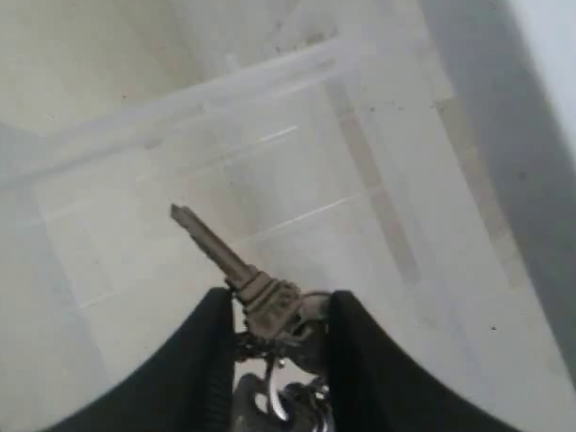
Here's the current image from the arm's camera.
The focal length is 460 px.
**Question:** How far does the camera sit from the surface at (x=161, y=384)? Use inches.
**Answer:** 2.9 in

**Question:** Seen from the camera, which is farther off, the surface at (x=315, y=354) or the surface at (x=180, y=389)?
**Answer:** The surface at (x=315, y=354)

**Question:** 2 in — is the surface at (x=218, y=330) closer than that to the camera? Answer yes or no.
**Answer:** No

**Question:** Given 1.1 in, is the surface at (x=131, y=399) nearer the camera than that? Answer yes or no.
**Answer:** No

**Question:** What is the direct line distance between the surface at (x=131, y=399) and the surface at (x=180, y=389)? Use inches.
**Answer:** 0.3 in

